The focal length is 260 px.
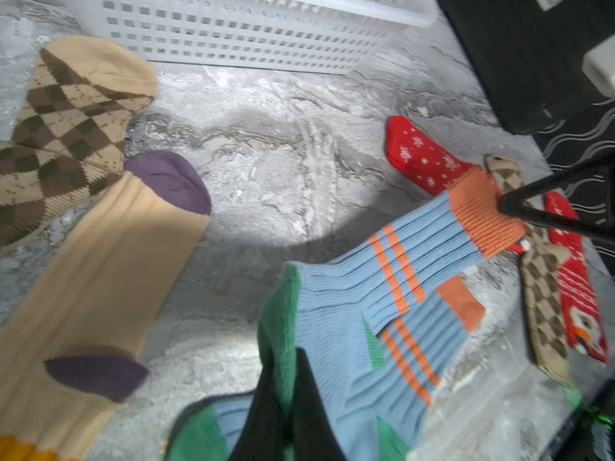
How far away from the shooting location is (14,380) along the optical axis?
136mm

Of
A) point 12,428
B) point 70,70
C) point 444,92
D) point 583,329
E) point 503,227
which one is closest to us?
point 12,428

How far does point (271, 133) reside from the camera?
26.0 centimetres

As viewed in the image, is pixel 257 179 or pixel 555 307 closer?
pixel 257 179

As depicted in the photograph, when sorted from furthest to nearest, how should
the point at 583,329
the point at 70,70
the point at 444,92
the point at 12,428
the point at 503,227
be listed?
the point at 444,92, the point at 583,329, the point at 503,227, the point at 70,70, the point at 12,428

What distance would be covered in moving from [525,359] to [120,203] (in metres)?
0.447

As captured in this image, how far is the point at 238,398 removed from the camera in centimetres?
18.4

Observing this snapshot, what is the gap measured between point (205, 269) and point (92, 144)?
113 millimetres

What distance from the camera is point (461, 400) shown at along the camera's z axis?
26.8cm

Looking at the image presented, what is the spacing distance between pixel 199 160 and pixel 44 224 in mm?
113

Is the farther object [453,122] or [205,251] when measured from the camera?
[453,122]

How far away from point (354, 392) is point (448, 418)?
4.56 inches

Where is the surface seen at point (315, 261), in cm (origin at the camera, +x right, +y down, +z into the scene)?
(0.7, 2.6, 24.0)

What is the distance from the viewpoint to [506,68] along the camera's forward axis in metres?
0.454

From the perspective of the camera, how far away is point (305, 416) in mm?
65

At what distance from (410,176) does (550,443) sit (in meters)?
0.308

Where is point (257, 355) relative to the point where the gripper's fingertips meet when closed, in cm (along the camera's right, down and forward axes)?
(-3.2, 4.2, 10.0)

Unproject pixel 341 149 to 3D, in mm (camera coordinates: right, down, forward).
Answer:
(39, -88, 297)

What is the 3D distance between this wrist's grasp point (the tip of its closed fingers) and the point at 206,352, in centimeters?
11.3

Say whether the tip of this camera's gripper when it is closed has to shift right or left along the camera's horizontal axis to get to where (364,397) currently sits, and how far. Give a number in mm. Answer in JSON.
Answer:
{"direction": "right", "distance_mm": 51}

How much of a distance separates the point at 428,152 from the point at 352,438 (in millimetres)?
317

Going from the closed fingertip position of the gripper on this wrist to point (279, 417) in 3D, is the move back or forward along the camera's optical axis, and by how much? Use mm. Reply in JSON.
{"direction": "back", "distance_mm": 31}

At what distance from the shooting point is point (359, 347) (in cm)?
20.7

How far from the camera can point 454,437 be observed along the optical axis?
0.828 feet

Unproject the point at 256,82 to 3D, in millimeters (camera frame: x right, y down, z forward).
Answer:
(-55, -150, 271)

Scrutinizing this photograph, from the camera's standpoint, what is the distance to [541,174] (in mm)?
491
